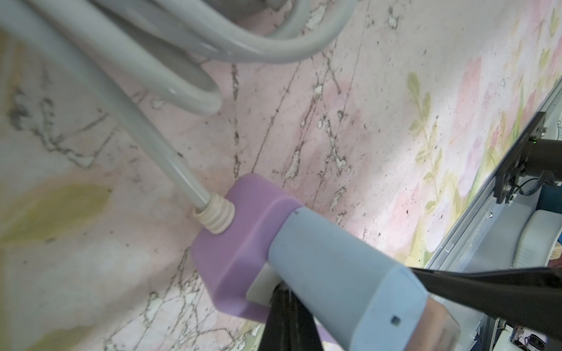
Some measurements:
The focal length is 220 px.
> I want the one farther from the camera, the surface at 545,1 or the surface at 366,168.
The farther one is the surface at 545,1.
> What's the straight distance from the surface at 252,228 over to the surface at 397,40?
Around 14.4 centimetres, point to point.
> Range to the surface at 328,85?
Estimated at 12.1 centimetres.
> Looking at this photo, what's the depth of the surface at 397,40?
Its depth is about 14.1 centimetres.
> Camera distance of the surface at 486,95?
24.5 centimetres, roughly.
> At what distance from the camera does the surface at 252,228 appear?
The depth is 8.8 centimetres.
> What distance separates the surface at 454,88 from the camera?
19.9 centimetres or so.
